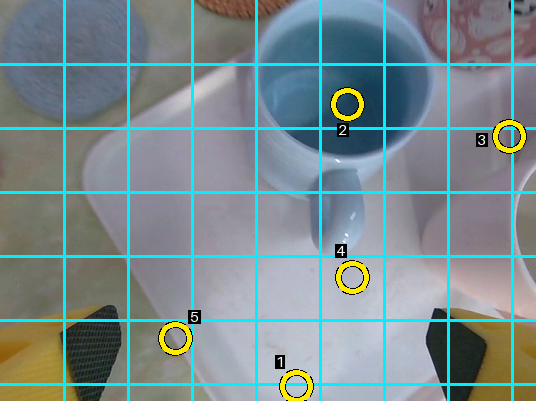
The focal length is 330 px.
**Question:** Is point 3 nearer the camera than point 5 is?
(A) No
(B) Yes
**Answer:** (A) No

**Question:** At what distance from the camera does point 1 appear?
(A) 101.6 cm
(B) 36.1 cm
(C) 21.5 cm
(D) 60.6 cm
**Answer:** (C) 21.5 cm

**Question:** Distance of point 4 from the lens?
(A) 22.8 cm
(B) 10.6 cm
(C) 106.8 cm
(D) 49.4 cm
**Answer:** (A) 22.8 cm

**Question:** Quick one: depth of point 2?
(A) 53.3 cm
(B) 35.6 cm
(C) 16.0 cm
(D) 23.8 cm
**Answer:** (D) 23.8 cm

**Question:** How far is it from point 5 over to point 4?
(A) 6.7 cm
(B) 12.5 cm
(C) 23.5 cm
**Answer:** (B) 12.5 cm

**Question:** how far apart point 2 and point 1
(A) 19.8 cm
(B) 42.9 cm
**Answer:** (A) 19.8 cm

